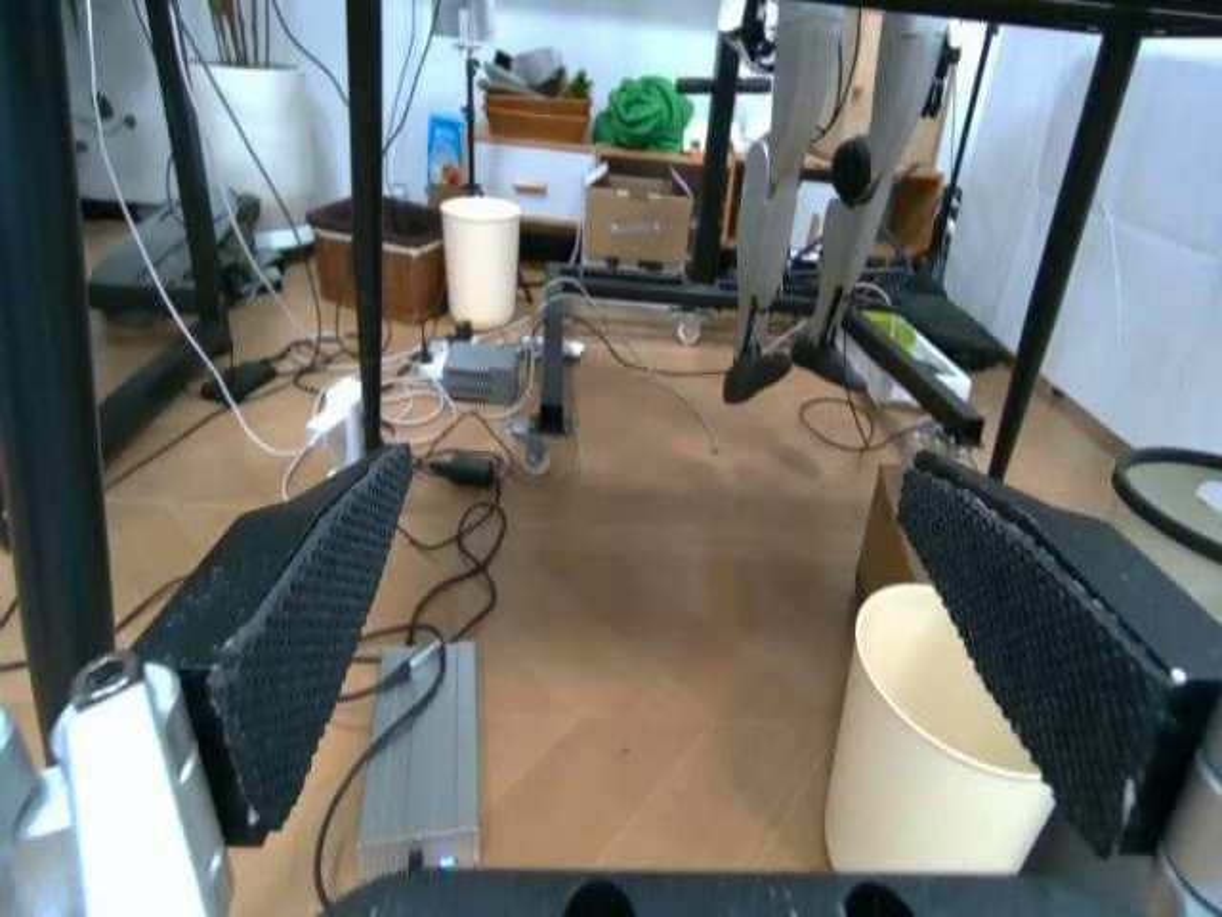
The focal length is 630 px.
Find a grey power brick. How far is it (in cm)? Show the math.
Pixel: (424, 763)
Endpoints: (371, 760), (480, 760)
Apparent size = 480 - 371 = 109 px
Real size: about 13.5 cm
Distance = focal length * real size / apparent size = 630 * 13.5 / 109 = 78.0 cm
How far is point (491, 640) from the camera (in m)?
0.997
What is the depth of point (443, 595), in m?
1.058
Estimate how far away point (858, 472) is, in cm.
150.7
